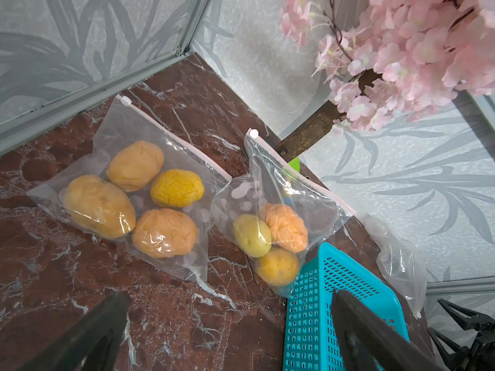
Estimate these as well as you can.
> Of two statements, 'the bag at <146, 183> is left of the centre' and 'the bag at <146, 183> is right of the centre', which is false, the first or the second?
[A] the second
[B] the first
A
> A vertical line starts at the photo's centre and slides sideways. To cross the bag at <146, 183> before reaching a side edge, which way should it slide, left or right?
[A] right
[B] left
B
